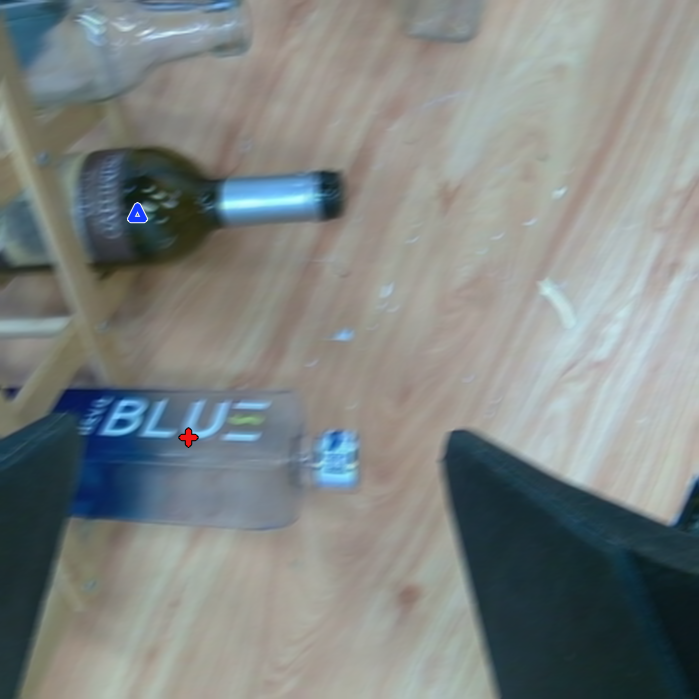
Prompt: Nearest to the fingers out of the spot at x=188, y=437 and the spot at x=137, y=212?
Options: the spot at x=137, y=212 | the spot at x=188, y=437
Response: the spot at x=188, y=437

